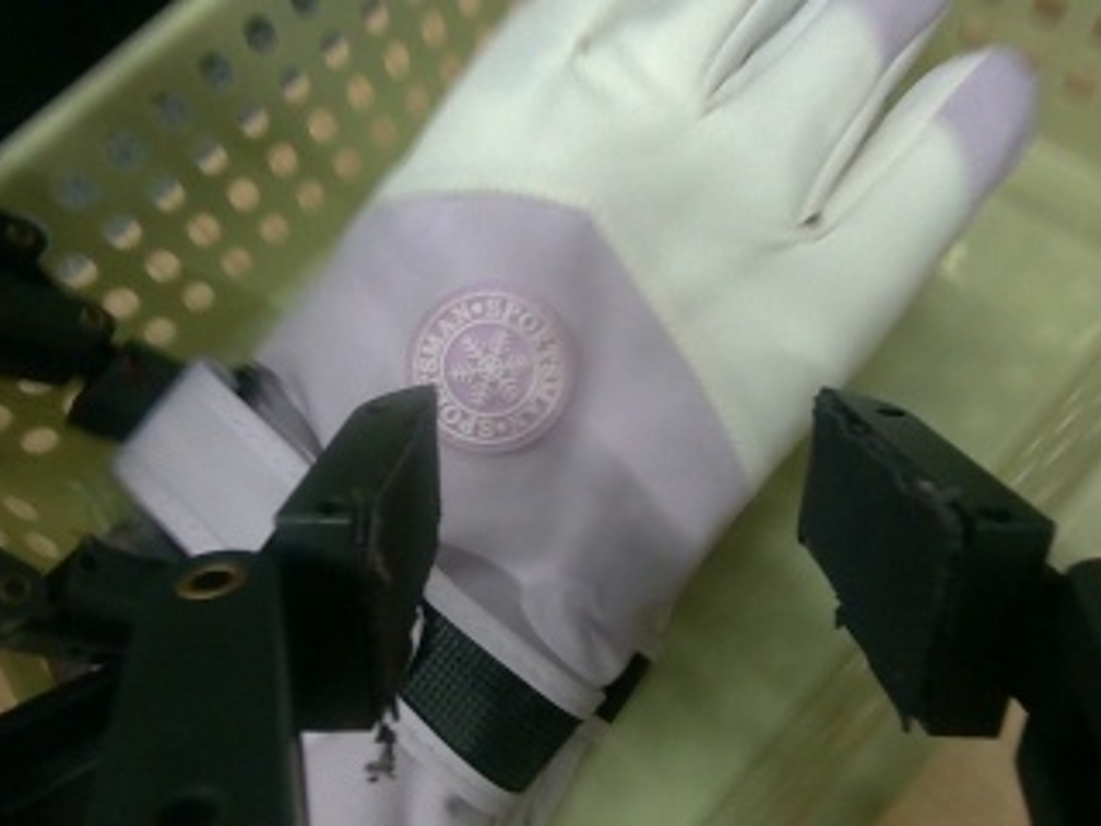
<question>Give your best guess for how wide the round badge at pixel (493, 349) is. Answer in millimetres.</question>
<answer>25 millimetres or so.</answer>
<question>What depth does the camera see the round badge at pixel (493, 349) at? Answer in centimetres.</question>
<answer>Approximately 11.5 centimetres.</answer>
